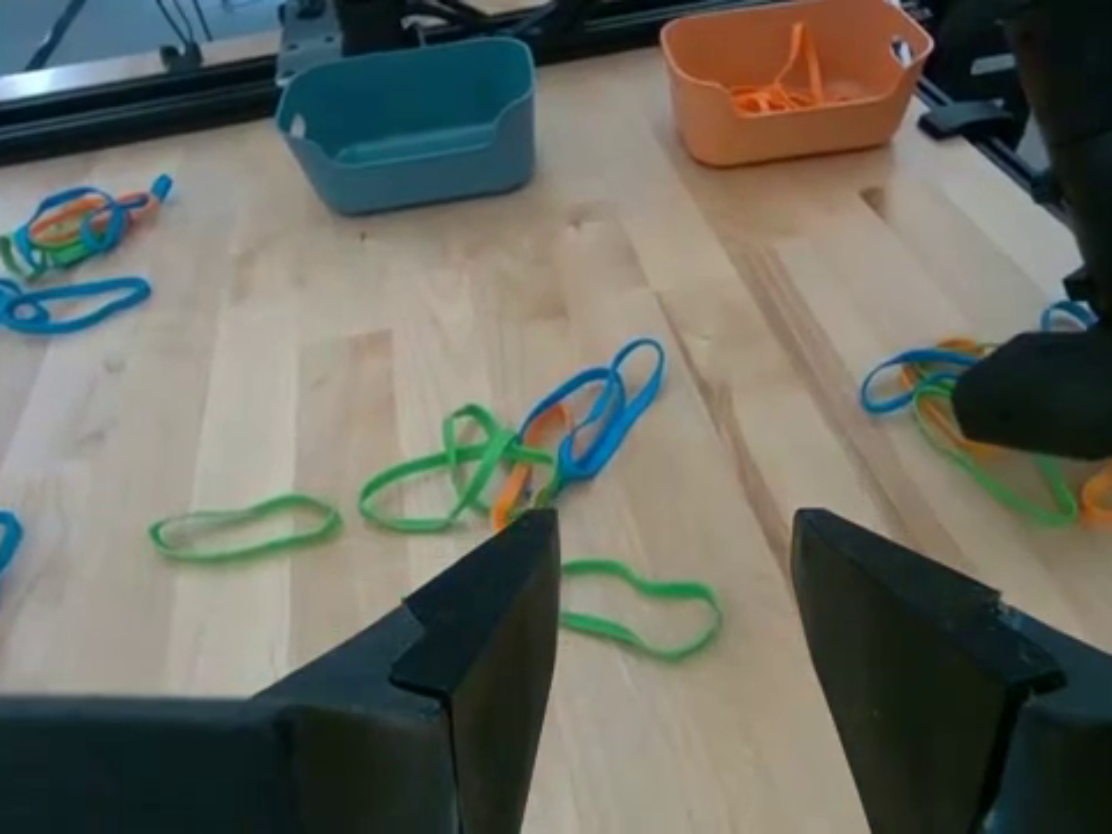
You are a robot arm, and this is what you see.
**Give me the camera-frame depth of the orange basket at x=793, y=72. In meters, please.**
Around 0.512 m

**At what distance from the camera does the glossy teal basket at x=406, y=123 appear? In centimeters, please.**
Around 51.1 cm

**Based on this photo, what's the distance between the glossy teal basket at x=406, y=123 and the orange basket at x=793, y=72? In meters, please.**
Around 0.267 m

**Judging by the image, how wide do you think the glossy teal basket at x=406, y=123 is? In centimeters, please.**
Around 14.2 cm

